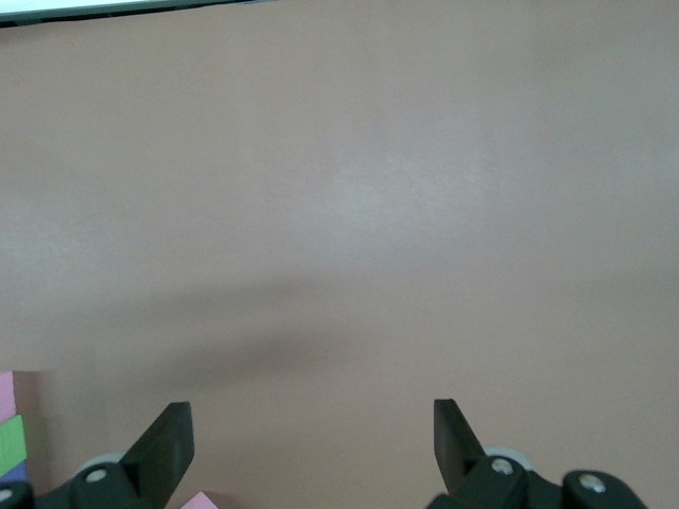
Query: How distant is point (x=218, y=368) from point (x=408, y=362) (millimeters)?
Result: about 258 millimeters
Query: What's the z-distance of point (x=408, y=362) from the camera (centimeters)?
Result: about 55.8 centimeters
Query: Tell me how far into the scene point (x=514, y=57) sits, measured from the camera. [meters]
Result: about 0.539 meters
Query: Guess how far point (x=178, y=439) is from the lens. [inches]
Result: about 5.4 inches
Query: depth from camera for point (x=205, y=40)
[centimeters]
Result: about 52.7 centimeters
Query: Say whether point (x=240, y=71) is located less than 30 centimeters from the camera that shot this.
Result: no
